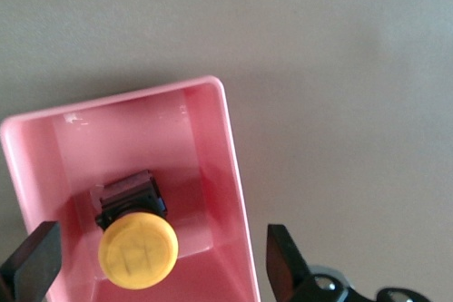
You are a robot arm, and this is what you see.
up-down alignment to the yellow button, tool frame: 1.1 cm down
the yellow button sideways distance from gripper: 1.5 cm to the left
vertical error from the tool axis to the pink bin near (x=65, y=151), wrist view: 2.0 cm up
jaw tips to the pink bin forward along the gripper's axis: 7.6 cm
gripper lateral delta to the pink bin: 7.2 cm to the left
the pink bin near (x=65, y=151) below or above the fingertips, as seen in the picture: above
